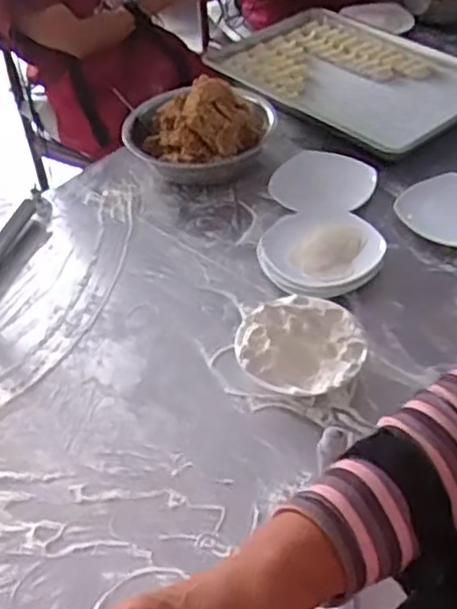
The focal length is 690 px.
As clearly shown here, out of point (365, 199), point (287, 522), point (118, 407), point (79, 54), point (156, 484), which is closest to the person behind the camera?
point (287, 522)

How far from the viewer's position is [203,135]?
1273mm

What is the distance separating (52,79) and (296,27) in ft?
2.037

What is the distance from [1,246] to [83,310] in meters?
0.225

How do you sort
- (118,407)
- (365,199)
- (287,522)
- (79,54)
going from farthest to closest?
(79,54) → (365,199) → (118,407) → (287,522)

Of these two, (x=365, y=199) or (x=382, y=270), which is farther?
(x=365, y=199)

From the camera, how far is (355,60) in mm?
1601

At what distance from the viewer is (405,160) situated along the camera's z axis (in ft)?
4.236

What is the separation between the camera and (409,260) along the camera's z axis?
3.652ft

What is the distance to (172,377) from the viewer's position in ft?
3.192

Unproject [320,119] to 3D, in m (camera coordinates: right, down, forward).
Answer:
(0.193, -0.388, 1.445)

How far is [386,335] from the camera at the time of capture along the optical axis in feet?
3.280

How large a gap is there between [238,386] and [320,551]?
0.616m

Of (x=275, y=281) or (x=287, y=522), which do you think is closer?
(x=287, y=522)

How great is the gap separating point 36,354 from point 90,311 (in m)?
0.112

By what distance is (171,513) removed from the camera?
2.734 ft

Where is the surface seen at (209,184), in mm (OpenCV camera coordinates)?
(-37, -232, 1336)

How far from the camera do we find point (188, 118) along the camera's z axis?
4.215 ft

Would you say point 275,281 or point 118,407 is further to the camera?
point 275,281

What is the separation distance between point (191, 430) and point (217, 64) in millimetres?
1067

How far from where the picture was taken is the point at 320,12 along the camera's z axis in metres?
1.792

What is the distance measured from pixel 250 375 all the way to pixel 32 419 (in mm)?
307

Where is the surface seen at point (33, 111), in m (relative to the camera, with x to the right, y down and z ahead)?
(-0.509, -0.505, 1.815)
